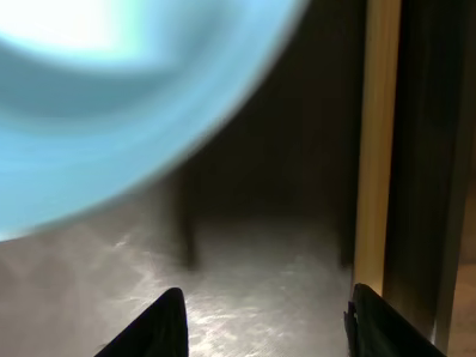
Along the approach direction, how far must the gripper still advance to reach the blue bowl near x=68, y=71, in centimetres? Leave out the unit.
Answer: 3.3
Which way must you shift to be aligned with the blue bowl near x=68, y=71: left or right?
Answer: left
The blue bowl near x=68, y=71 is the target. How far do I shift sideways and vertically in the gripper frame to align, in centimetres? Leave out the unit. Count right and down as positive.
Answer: (-5.1, -5.4)
